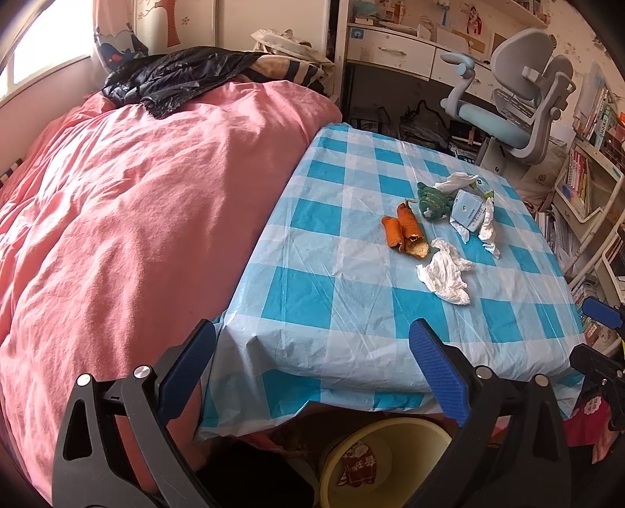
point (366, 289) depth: 21 centimeters
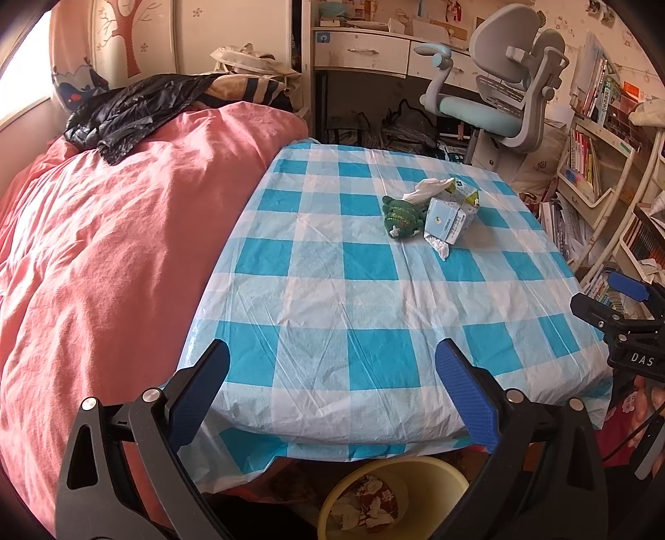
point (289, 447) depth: 18 centimeters
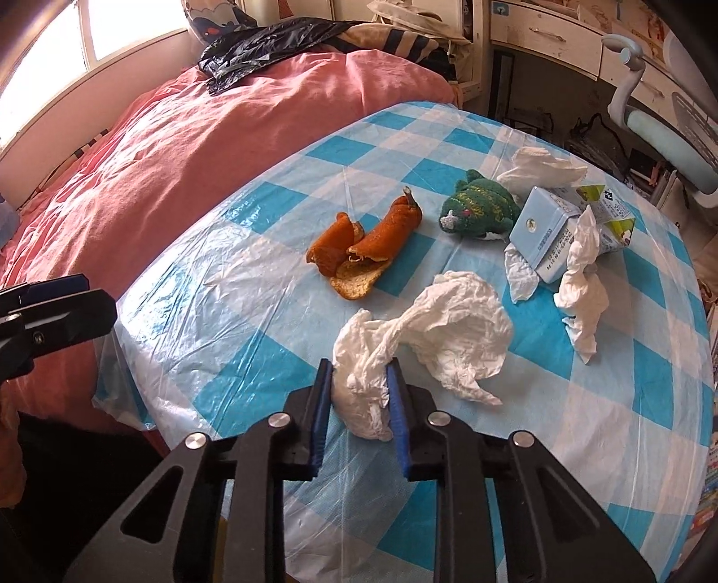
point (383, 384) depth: 11 centimeters
